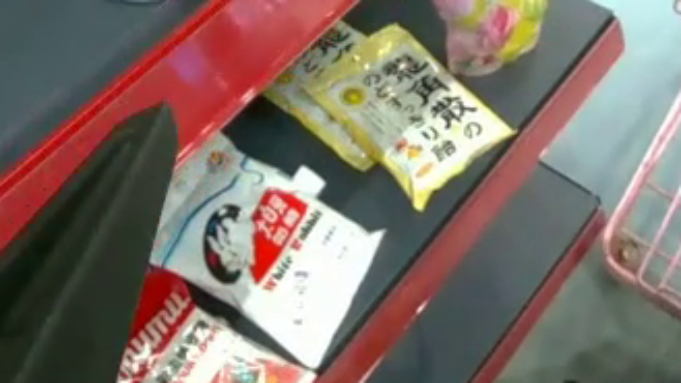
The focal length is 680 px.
Prompt: How much is the distance from pixel (644,50) to pixel (679,257)? (Unit: inches)
Response: About 20.7 inches, straight-line.

Prompt: Say how much deeper pixel (679,257) sits than pixel (311,71). (Unit: inches)
Response: Estimated 8.6 inches.

Prompt: Depth-wise, which is further back, pixel (644,50) or pixel (104,125)?
Response: Pixel (644,50), I'd say.

Prompt: Give the depth of pixel (675,232) relative to the camera. (Unit: inches)
Response: Roughly 41.4 inches.

Prompt: What is the distance between the camera and pixel (286,152)? (Unit: inches)
Response: Roughly 27.7 inches.

Prompt: Say the depth of pixel (9,81). (Unit: inches)
Response: That's 9.7 inches.

